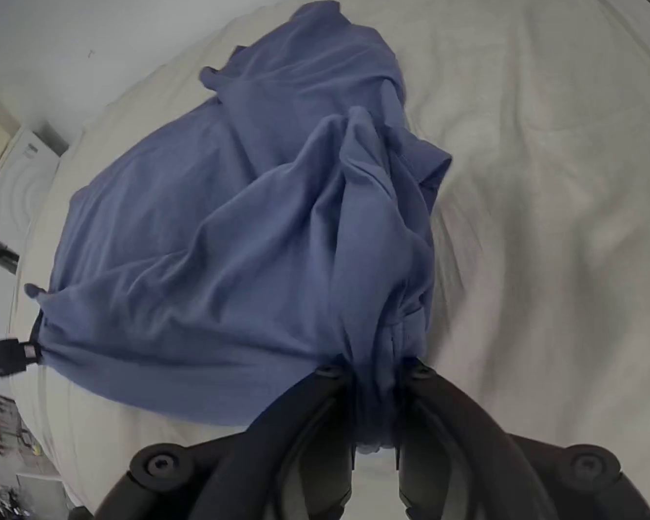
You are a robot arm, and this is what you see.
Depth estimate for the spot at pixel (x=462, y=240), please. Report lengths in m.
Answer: approximately 0.13 metres
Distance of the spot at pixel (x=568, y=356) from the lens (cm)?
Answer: approximately 9 centimetres
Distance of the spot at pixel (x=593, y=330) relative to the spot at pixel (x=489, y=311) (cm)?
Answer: approximately 6 centimetres
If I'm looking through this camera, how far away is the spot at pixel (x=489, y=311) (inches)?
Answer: approximately 4 inches
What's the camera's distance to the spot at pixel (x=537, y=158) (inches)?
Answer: approximately 5 inches
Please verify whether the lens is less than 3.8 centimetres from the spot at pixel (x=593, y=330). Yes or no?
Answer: no
